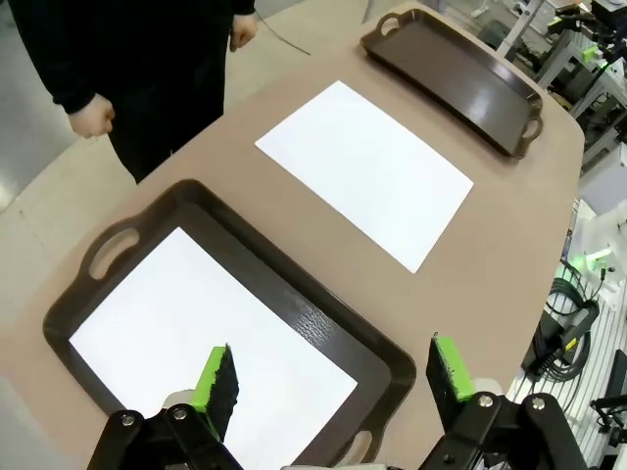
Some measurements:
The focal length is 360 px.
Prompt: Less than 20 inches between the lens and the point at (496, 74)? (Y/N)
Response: N

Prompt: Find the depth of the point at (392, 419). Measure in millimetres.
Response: Roughly 398 millimetres.

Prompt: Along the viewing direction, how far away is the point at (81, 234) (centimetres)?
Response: I'd estimate 125.8 centimetres.

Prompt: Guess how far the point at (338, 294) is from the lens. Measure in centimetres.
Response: Looks like 44.8 centimetres.

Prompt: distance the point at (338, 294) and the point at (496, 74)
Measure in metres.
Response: About 0.658 metres, straight-line.

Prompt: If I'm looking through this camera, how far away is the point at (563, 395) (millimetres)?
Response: 584 millimetres from the camera.

